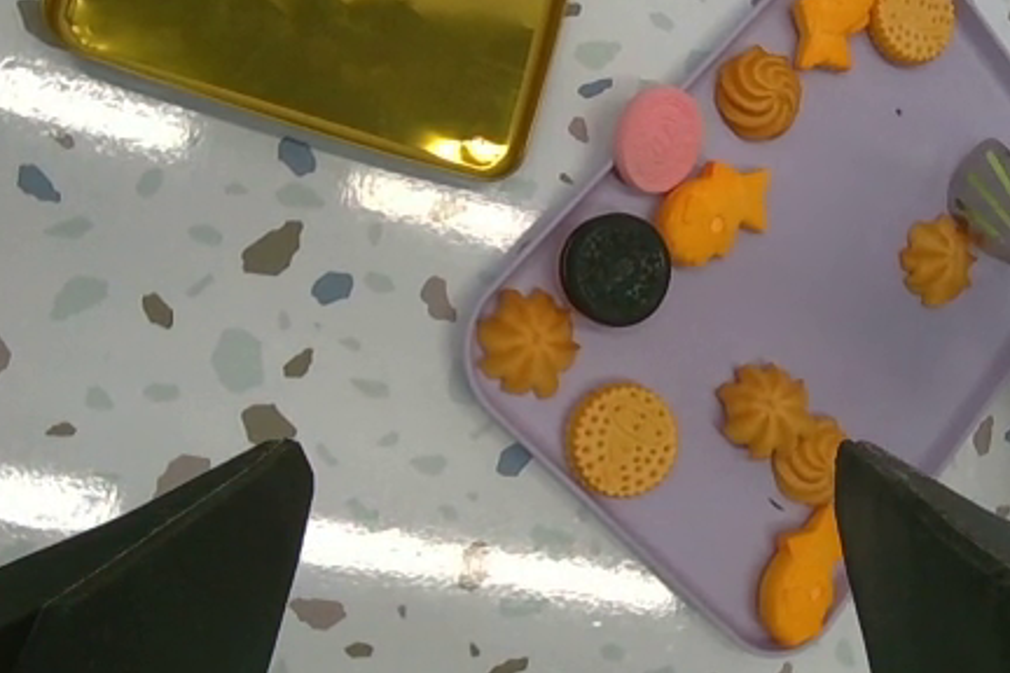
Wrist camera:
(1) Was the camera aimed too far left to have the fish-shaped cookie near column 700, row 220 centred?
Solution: yes
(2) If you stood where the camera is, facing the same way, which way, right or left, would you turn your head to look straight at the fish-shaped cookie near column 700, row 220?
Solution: right
